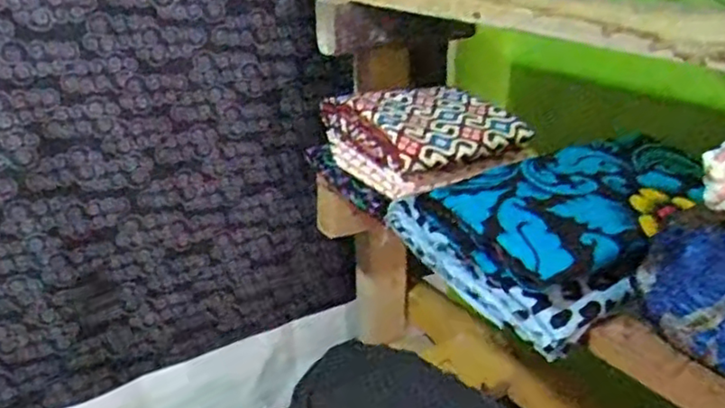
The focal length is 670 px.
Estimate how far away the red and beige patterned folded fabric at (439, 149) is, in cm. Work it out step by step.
Opposite edges: (332, 159), (533, 129)
Physical span ≈ 21.7 cm
Span in pixels = √((533 - 332)² + (159 - 129)²) = 203 px
Depth = focal length × physical span / span in pixels = 670 × 21.7 / 203 = 71.6 cm
